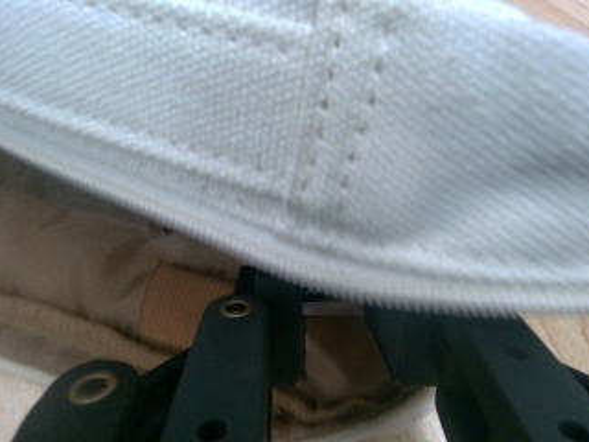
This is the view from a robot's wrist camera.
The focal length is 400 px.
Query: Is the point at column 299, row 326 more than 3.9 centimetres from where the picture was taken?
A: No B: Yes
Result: B
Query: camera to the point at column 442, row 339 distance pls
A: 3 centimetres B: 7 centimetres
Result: B
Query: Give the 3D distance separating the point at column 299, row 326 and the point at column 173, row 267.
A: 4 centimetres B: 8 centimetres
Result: A
